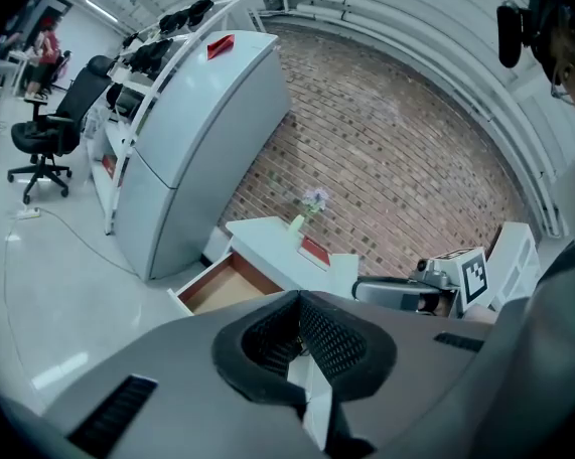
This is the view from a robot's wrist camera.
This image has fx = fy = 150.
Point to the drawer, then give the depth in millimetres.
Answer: (225, 286), 651 millimeters
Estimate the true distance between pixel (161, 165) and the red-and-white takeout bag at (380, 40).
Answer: No red-and-white takeout bag in view
